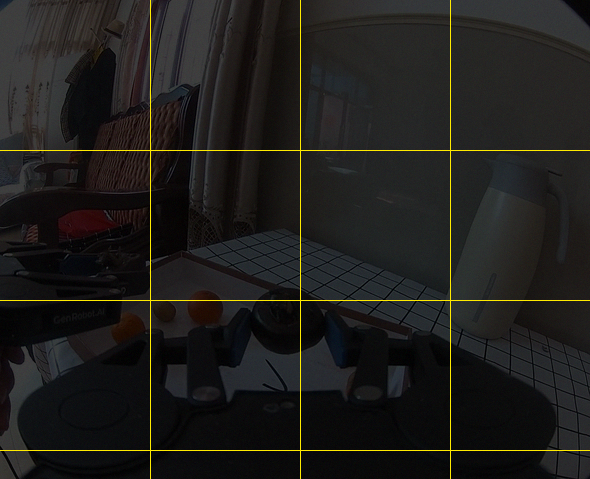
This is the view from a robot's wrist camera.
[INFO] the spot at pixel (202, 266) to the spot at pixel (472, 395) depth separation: 331 mm
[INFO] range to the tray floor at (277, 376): 255 mm
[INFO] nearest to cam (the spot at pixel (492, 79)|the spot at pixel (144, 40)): the spot at pixel (492, 79)
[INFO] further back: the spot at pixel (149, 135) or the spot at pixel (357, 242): the spot at pixel (149, 135)
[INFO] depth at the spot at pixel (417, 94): 440 mm
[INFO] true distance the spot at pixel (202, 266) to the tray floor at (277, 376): 197 mm
